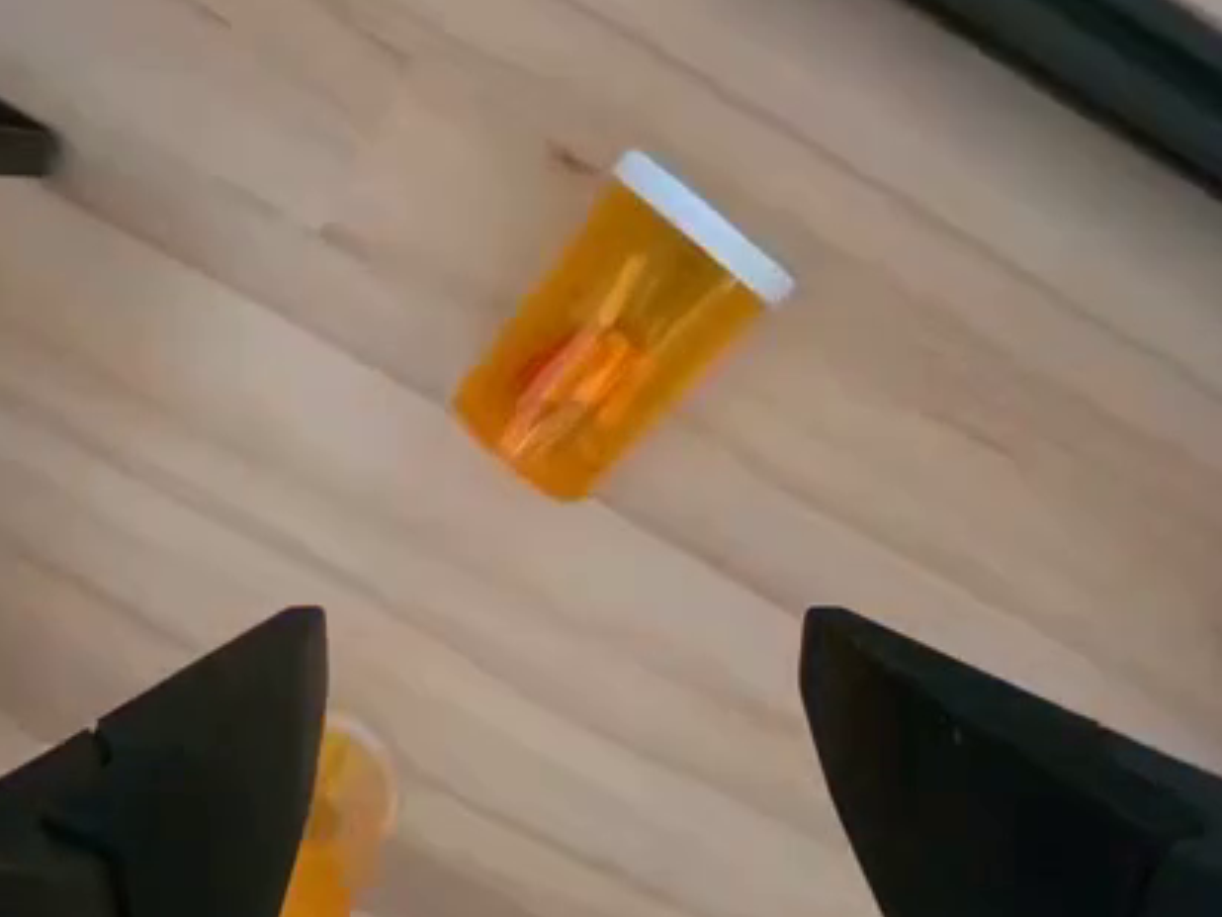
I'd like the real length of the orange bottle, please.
Roughly 2.9in.
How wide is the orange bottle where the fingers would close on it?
Close to 1.7in.
